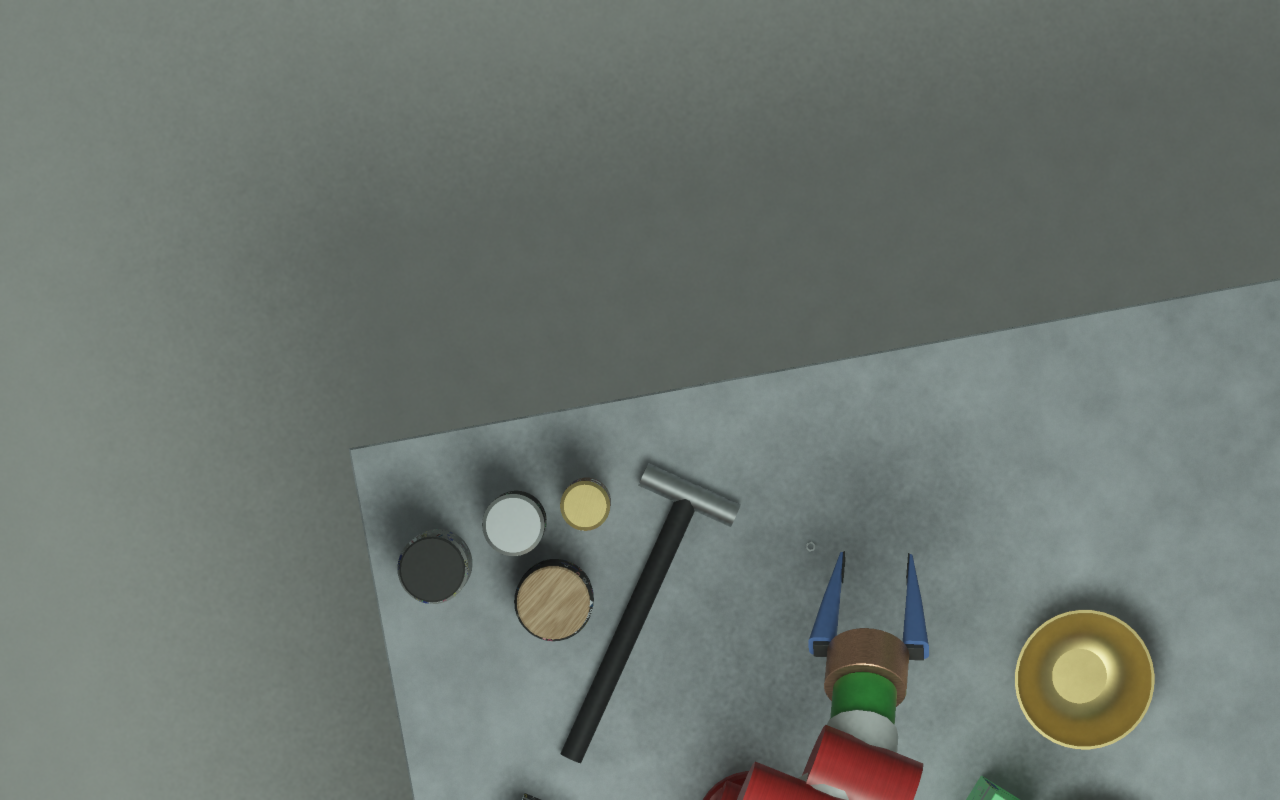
camera-to-can at pixel (514, 523) distance: 460 cm
camera range to the spot at pixel (236, 350): 564 cm
the hammer at pixel (645, 593) depth estimate: 470 cm
the bowl at pixel (1084, 679) depth: 472 cm
depth at the jar at pixel (554, 600): 462 cm
the spot at pixel (1029, 650) camera distance: 469 cm
